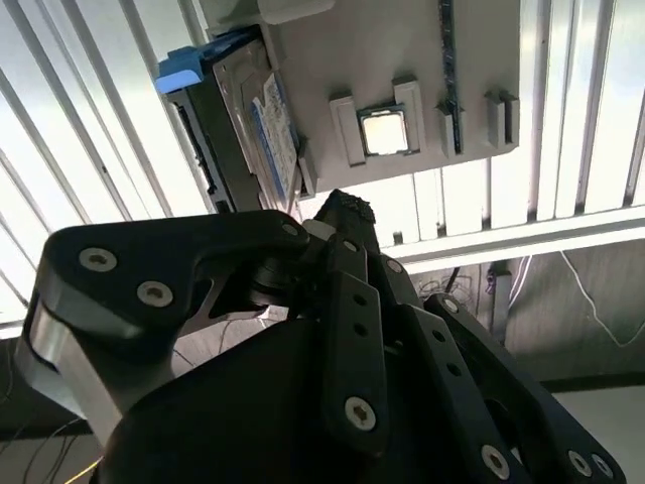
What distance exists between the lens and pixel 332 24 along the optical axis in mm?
269

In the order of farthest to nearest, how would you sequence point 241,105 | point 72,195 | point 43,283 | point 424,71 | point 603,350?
point 603,350, point 72,195, point 424,71, point 241,105, point 43,283

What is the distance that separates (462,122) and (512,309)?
1.405 meters

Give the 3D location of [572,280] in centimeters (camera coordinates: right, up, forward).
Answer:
(90.8, -14.6, 142.5)

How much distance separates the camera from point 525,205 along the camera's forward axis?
0.348 m

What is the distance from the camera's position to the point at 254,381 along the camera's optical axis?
0.227 feet

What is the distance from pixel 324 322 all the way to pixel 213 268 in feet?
0.097

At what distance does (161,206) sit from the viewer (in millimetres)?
361

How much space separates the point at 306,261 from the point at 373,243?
1.34 inches

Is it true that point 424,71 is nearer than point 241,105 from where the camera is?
No

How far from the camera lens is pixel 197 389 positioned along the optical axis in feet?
0.207

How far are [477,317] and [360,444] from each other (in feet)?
5.208

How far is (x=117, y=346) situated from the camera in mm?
68

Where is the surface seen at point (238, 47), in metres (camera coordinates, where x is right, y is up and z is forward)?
(-0.040, 0.093, 0.192)

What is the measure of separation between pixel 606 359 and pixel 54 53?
6.656 feet

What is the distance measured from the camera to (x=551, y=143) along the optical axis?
0.319 metres

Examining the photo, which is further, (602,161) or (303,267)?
(602,161)

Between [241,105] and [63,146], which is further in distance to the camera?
[63,146]

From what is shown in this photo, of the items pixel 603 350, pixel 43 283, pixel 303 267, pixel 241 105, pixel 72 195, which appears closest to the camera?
pixel 43 283

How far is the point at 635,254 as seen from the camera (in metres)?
1.360

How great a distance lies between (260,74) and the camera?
223 millimetres

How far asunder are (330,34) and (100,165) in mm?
223

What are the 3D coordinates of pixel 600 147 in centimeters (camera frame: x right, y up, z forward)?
(22.6, 7.5, 32.0)
